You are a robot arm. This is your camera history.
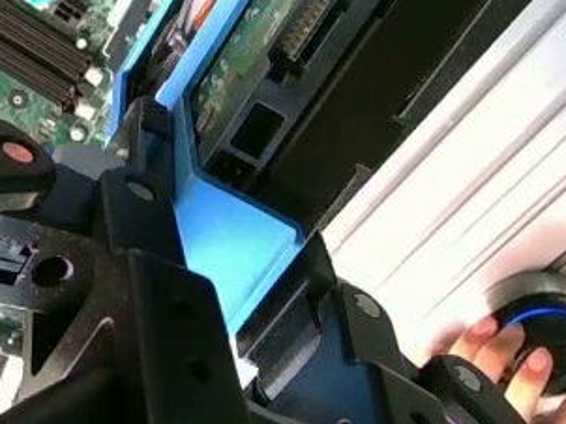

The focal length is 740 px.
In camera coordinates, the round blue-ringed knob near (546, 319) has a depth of 47.9cm.
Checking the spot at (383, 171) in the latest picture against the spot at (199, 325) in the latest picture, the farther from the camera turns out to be the spot at (383, 171) in the latest picture.
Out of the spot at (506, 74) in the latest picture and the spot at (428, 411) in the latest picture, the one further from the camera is the spot at (506, 74) in the latest picture.
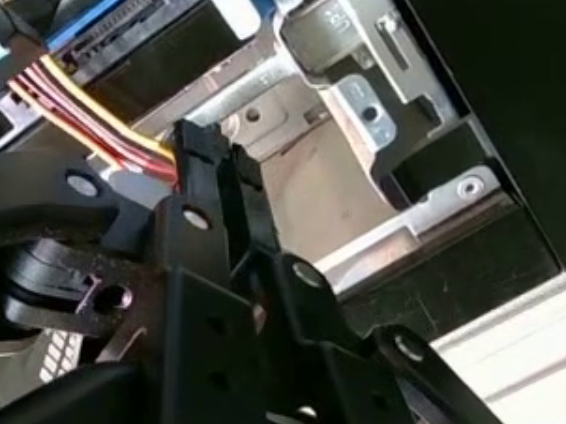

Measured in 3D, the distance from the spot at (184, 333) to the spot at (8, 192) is 3.3cm.
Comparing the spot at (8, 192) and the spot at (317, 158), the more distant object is the spot at (317, 158).
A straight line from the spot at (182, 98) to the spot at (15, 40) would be 5.2cm long.
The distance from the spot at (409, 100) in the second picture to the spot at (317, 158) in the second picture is 12.2cm.
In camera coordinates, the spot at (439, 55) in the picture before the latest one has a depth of 12.3cm.
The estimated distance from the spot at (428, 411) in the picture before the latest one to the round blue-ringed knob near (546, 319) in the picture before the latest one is 40.2cm.
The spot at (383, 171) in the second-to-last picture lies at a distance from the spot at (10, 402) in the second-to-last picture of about 27.7cm.
